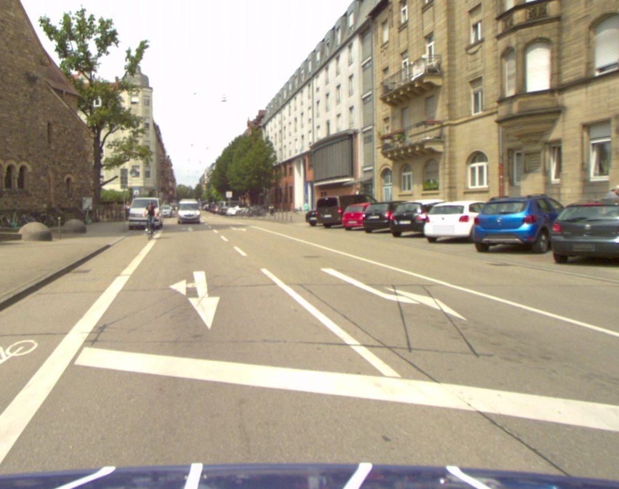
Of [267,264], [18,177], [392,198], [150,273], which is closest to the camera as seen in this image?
[150,273]

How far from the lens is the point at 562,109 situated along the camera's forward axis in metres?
21.8

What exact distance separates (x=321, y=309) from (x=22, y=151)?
26.4 meters

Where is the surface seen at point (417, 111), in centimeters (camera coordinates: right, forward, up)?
(614, 3272, 827)

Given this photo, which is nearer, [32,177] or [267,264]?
[267,264]

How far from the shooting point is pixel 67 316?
696 centimetres

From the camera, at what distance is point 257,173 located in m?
67.8

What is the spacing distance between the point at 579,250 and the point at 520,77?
483 inches

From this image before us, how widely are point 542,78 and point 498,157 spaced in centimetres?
452

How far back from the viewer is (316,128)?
5712 centimetres

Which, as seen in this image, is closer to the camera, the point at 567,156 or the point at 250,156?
the point at 567,156

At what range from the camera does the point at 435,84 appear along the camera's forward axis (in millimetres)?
29310

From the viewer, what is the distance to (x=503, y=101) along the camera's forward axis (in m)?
23.5

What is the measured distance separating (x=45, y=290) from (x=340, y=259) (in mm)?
8534

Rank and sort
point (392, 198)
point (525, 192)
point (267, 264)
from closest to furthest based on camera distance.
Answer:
point (267, 264) → point (525, 192) → point (392, 198)

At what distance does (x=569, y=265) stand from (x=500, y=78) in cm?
1488

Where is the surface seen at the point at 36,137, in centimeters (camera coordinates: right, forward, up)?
(-1703, 2778, 662)

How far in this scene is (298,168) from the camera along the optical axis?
68.0 metres

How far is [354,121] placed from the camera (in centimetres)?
4578

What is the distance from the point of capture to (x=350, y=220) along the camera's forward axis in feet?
89.1

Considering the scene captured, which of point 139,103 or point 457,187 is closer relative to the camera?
point 457,187

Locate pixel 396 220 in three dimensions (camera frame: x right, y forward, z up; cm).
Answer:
(324, 2196, 103)

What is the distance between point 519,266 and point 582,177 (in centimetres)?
889
